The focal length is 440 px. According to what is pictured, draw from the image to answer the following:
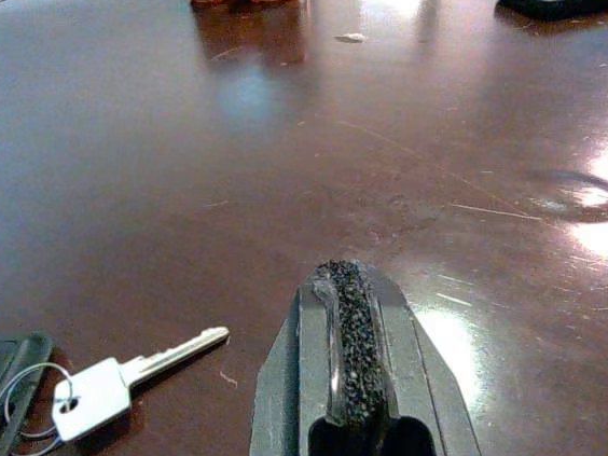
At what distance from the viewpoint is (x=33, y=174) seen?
0.747ft

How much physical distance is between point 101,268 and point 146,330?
0.040m

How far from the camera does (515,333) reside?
13.2cm

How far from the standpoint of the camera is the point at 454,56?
306 millimetres

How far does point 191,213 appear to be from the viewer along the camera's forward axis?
7.46 inches

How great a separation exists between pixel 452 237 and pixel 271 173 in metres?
0.090

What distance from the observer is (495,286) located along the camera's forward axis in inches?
5.77

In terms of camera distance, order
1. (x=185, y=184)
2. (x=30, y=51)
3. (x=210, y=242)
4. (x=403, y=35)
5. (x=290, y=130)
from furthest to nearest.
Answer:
(x=30, y=51) → (x=403, y=35) → (x=290, y=130) → (x=185, y=184) → (x=210, y=242)

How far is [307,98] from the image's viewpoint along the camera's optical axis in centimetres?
27.3

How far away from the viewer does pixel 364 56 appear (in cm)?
32.1

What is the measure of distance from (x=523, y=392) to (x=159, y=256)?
0.430ft

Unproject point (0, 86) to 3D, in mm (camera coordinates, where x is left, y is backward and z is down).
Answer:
(237, -336, -110)

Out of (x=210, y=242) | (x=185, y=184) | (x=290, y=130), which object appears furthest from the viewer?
(x=290, y=130)

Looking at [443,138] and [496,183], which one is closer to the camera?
[496,183]

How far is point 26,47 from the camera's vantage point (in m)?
0.416

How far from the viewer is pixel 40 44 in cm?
41.9

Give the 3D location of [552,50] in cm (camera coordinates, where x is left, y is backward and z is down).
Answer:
(-17.0, -30.1, -12.2)

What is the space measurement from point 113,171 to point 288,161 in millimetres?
90

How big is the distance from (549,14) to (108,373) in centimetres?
39.5

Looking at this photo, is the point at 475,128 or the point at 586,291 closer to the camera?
the point at 586,291

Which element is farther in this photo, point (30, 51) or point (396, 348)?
point (30, 51)

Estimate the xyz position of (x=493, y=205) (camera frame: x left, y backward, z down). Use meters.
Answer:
(-0.077, -0.179, -0.009)

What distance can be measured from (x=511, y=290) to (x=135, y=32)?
1.380 ft
